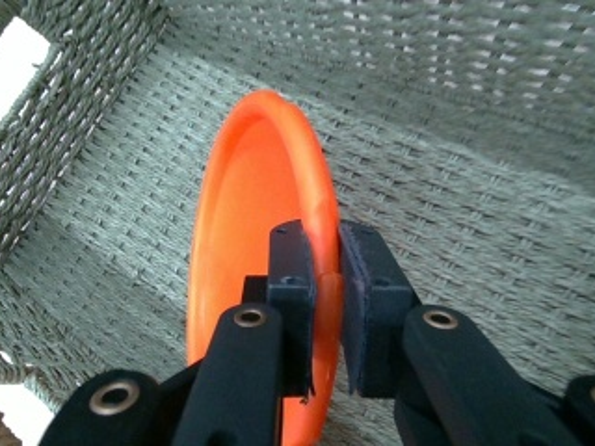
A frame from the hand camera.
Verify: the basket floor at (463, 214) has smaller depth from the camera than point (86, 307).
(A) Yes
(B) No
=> A
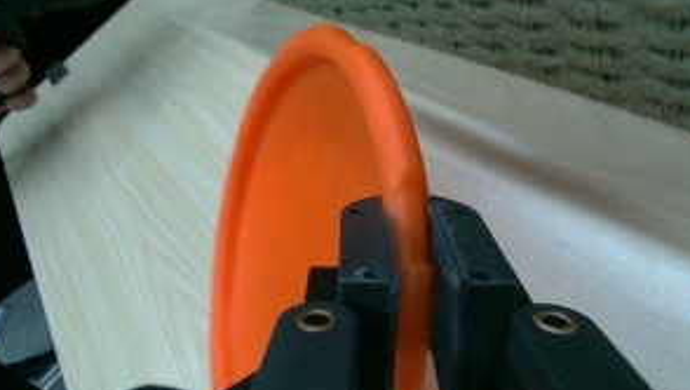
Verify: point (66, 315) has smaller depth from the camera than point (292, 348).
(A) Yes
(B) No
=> B
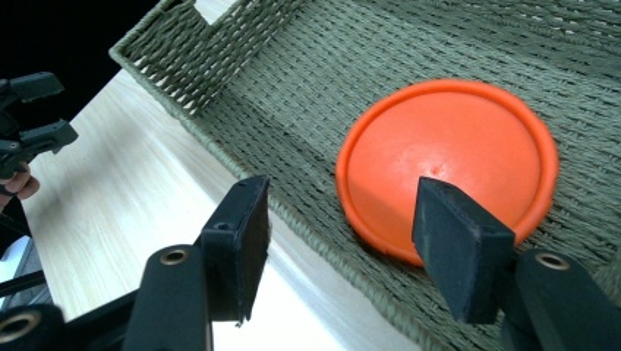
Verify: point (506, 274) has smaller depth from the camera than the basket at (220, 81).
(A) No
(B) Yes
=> B
